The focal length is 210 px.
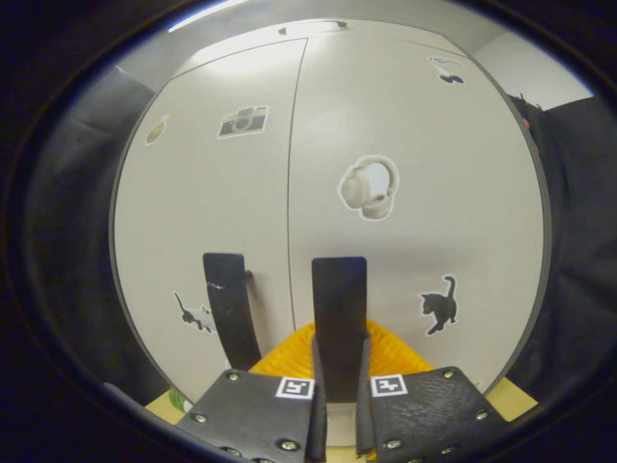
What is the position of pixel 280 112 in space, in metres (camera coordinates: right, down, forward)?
(-0.030, -0.121, 0.155)

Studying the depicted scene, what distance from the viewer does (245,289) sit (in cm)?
12.1

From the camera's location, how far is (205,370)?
0.170 metres

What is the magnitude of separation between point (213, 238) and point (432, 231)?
175mm

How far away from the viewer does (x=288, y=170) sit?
0.152m

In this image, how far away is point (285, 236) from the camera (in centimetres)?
15.1

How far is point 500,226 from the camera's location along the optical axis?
117 millimetres

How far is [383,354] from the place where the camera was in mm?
86

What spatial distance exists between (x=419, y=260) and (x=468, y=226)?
5.3cm

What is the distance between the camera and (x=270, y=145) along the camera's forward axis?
0.509 feet

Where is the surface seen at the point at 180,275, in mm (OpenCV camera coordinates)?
(-127, 47, 169)

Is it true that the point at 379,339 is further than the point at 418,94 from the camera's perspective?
No

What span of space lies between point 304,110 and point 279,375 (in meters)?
0.210

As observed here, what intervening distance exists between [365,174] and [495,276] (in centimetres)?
15.1

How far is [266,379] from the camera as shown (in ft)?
0.208

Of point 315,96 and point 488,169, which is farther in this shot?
point 315,96

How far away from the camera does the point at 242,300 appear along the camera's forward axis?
11.8cm

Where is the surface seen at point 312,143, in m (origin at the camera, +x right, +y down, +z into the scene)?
(0.001, -0.078, 0.149)

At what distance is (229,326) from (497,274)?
220 mm

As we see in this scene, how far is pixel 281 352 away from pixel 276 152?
15.9 cm
